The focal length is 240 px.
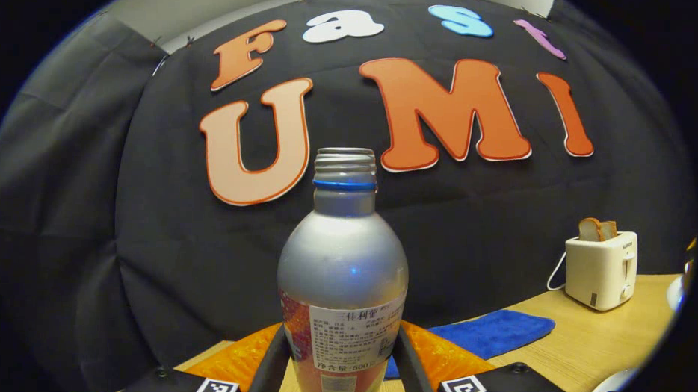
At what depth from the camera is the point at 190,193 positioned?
47.4 cm

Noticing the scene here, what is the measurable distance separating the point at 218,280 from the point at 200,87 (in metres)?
0.623

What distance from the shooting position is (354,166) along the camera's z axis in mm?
92

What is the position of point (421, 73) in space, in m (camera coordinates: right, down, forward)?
(0.170, -0.330, 0.477)

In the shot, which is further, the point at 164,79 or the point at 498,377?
the point at 164,79

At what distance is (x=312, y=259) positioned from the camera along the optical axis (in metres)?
0.085

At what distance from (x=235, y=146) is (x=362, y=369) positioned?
52.2 cm

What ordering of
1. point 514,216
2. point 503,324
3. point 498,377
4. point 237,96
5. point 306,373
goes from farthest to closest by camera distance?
point 237,96 → point 514,216 → point 503,324 → point 306,373 → point 498,377

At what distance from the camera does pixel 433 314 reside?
40.9cm

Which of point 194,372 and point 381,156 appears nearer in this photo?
point 194,372

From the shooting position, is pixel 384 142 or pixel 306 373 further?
pixel 384 142

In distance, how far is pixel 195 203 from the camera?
0.468m

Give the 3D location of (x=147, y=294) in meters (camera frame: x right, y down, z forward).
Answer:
(-0.500, 0.259, 0.386)

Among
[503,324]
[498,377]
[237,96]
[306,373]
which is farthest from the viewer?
[237,96]

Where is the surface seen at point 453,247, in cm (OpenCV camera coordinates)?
(20.7, 10.8, 42.5)

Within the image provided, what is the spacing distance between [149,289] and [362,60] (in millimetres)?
830

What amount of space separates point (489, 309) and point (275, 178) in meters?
0.564

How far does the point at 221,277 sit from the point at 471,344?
52.0 cm

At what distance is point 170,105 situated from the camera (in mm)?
544

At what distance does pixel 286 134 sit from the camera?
47.2 cm

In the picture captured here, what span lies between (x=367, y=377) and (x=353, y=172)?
0.117 metres

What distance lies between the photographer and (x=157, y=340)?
350mm

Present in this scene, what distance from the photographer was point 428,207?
1.430 feet
